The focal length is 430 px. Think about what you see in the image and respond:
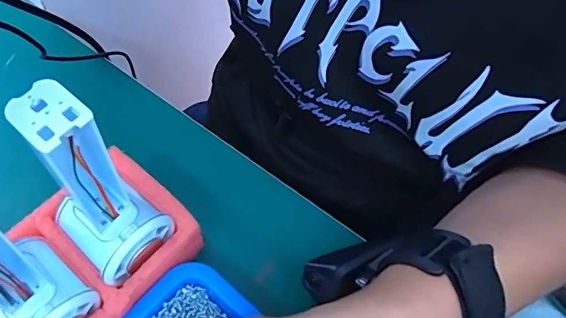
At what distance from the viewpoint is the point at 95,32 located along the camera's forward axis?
49.8 cm

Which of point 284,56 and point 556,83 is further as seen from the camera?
point 284,56

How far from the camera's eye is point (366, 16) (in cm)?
28.1

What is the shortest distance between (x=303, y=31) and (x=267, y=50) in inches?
1.77

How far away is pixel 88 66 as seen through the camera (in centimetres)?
36.3

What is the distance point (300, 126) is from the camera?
38.5 cm

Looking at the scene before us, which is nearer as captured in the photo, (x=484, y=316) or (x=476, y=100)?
(x=484, y=316)

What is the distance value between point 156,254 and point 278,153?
18.4cm

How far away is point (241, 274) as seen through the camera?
305 millimetres

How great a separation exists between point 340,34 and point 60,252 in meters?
0.229

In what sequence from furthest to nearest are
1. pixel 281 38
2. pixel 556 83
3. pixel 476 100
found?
1. pixel 281 38
2. pixel 476 100
3. pixel 556 83

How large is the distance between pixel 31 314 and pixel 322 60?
24.0 centimetres

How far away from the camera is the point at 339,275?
0.246 metres

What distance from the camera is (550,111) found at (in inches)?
9.58

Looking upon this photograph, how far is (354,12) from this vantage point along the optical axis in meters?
0.282

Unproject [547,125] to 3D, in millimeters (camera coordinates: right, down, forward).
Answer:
(131, -16, 251)

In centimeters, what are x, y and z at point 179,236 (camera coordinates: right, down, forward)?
(-6.7, 5.0, 26.5)

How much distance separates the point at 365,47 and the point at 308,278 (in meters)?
0.152

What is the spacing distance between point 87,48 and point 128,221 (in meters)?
0.215

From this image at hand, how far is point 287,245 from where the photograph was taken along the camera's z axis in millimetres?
321

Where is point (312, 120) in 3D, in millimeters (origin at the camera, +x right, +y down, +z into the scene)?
(22, -32, 373)

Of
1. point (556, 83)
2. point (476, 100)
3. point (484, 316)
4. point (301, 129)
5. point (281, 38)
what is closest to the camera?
point (484, 316)
